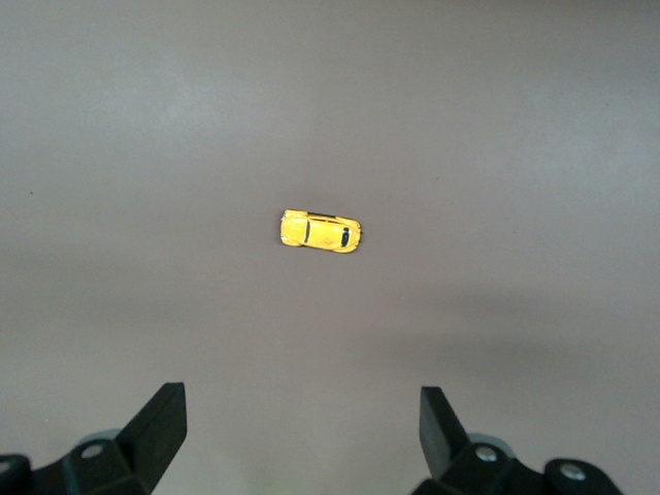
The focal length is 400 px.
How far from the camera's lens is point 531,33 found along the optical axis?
1.613ft

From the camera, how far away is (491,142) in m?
0.52

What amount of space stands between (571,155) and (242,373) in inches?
21.52

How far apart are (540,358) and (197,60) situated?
24.54 inches

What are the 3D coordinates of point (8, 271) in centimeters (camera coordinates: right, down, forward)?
(-46.9, 3.3, 57.3)

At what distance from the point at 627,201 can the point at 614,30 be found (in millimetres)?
215

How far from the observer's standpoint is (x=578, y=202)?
0.53 m

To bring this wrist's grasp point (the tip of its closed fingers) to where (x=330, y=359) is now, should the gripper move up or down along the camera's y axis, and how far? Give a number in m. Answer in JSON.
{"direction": "down", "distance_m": 0.101}

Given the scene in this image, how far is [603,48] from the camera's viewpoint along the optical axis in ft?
1.61

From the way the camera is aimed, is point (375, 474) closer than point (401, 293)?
No

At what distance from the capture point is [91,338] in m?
0.59

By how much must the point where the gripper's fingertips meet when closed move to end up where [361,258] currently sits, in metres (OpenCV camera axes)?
(0.051, -0.047, 0.389)

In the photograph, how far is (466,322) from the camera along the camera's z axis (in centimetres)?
56.4

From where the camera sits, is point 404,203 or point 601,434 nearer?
point 404,203

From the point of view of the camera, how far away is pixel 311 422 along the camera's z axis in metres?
0.60

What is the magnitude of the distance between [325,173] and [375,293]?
0.588ft

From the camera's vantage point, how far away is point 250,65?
510 mm

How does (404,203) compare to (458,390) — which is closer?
(404,203)

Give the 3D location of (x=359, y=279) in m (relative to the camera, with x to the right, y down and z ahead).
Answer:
(0.037, 0.043, 0.559)

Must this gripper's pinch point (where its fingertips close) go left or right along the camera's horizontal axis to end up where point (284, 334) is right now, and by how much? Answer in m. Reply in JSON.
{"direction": "left", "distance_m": 0.059}

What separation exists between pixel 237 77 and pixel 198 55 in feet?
0.19

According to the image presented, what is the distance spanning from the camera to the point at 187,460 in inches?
24.51

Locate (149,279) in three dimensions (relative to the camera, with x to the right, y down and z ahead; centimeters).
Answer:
(-26.2, 4.4, 56.8)

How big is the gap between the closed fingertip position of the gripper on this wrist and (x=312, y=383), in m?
0.45

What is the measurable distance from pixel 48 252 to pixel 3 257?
6.8 cm
